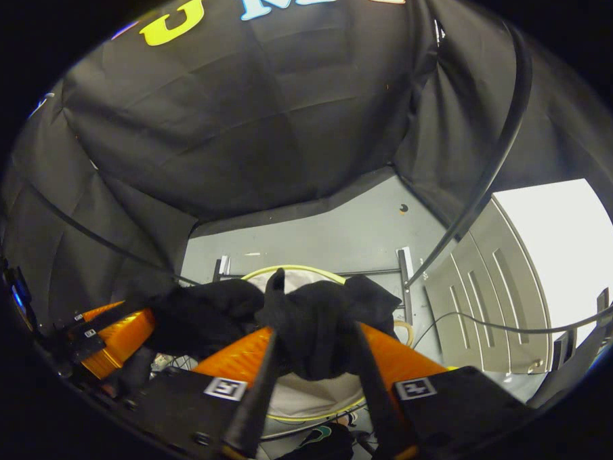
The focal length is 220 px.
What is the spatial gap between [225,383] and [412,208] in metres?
1.06

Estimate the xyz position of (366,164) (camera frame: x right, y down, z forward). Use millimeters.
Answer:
(284, -363, 977)

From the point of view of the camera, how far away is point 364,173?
3.397 feet

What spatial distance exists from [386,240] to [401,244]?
0.07 meters

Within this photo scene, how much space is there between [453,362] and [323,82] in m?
1.16

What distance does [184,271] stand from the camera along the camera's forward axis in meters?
1.04

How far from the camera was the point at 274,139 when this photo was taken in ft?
2.58

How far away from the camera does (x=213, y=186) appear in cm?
92.9

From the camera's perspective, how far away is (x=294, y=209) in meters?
1.08

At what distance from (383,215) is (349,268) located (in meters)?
0.33

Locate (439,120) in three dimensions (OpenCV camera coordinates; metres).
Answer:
(0.555, -0.538, 0.681)

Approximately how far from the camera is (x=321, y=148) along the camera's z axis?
0.86 m

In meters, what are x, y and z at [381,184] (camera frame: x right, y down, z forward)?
(0.386, -0.271, 1.062)

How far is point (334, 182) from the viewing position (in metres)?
1.04

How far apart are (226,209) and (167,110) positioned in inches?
25.39

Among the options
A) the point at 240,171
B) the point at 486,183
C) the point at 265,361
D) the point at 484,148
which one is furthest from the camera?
the point at 240,171

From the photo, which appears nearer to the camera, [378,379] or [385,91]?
[378,379]

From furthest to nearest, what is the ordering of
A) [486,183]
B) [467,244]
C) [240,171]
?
[240,171], [467,244], [486,183]

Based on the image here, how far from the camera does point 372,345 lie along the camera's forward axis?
0.10m

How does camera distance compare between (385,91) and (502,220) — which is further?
(385,91)

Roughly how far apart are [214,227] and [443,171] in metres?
1.21

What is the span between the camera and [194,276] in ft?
3.32

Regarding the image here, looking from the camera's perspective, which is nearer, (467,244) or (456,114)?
(467,244)
